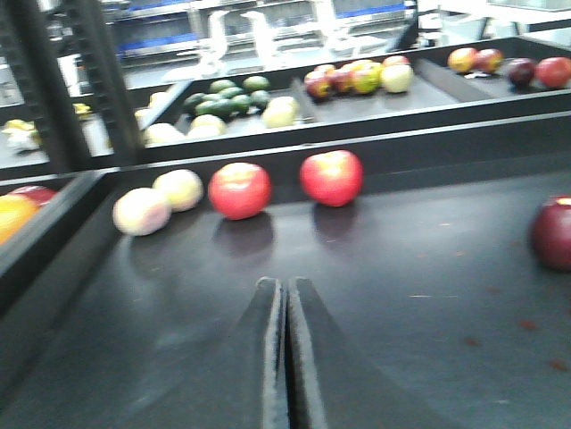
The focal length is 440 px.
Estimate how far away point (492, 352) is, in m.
0.431
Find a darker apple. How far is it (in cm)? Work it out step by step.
Location: (555, 235)
Opposite edges: (550, 198), (550, 268)
Size in the image = 268 - 198 = 70 px
Real size: about 8.1 cm
Distance from the camera = focal length * real size / size in the image = 440 * 8.1 / 70 = 50.9 cm
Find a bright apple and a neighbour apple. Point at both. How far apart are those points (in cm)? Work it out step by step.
Bright apple: pixel (330, 176), depth: about 70.9 cm
Neighbour apple: pixel (240, 189), depth: about 70.8 cm
Gap across the image: about 14.6 cm
Depth gap = 70.9 - 70.8 = 0.1 cm
Straight-line distance = sqrt(gap across the image^2 + depth gap^2) = sqrt(14.6^2 + 0.1^2) = 14.6 cm
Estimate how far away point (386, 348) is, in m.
0.454
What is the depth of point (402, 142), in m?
0.816
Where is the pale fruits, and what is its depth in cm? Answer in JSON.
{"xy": [142, 210], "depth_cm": 71.3}
